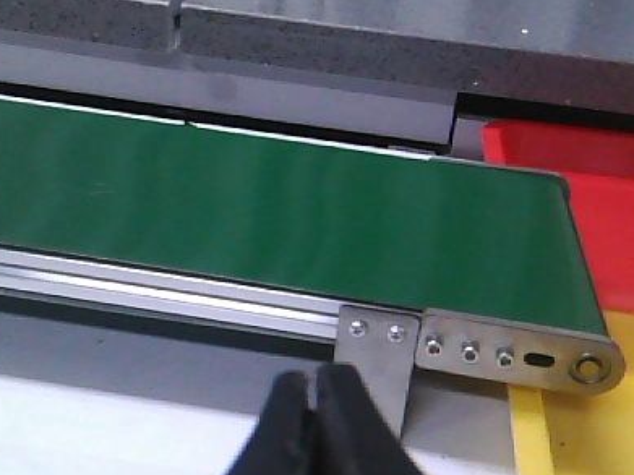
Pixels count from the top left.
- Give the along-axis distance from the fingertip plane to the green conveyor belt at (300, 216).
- ~26.2 cm
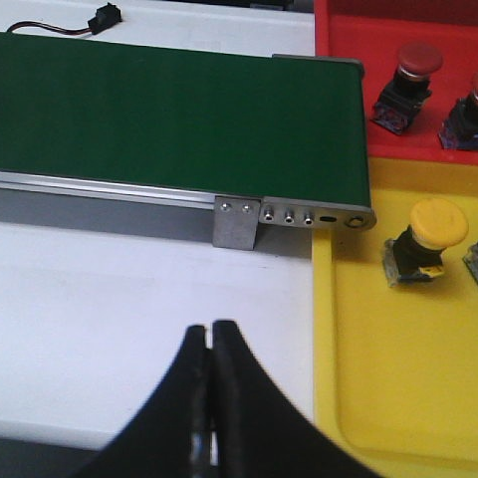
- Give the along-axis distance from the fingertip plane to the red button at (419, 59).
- ~33.8 cm
